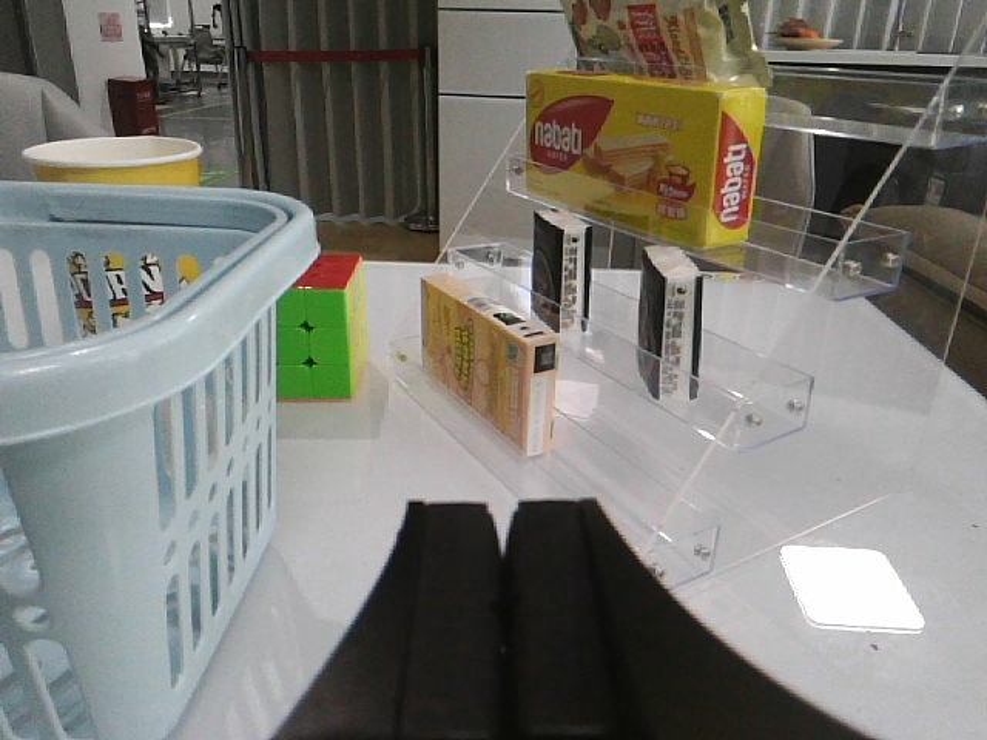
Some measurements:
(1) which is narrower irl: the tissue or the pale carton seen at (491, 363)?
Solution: the tissue
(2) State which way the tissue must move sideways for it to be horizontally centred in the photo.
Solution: left
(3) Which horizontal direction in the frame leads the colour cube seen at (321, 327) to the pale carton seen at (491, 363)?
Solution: right
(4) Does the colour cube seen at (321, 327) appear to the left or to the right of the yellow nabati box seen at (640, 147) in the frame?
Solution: left
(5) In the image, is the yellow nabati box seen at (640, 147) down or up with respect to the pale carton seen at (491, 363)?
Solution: up
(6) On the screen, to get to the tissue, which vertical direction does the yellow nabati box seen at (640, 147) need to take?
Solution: down
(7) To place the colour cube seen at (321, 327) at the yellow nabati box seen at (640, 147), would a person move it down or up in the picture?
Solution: up
